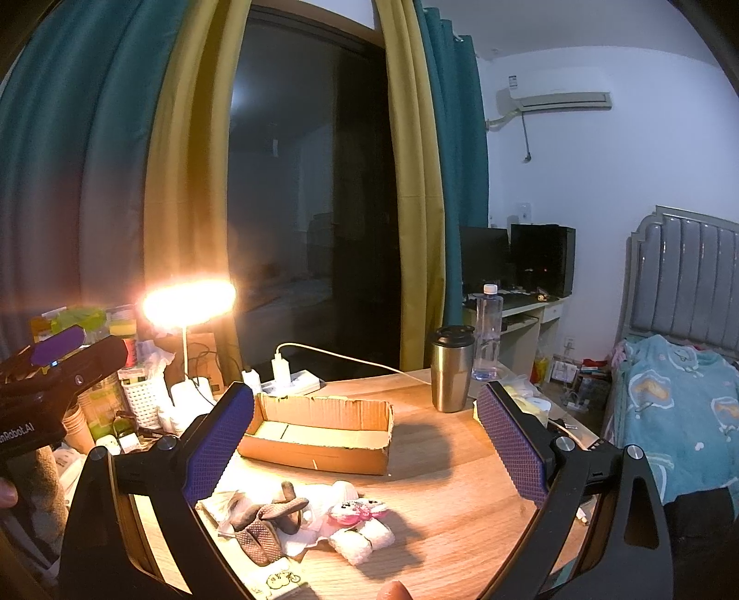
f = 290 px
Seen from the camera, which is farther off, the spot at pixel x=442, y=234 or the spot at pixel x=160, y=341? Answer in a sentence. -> Ranking the spot at pixel x=442, y=234 and the spot at pixel x=160, y=341 by depth, the farther comes out as the spot at pixel x=442, y=234.
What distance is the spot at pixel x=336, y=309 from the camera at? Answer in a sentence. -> The camera is separated from the spot at pixel x=336, y=309 by 1.15m.
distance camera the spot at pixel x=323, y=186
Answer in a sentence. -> The z-distance from the camera to the spot at pixel x=323, y=186 is 1.11m.
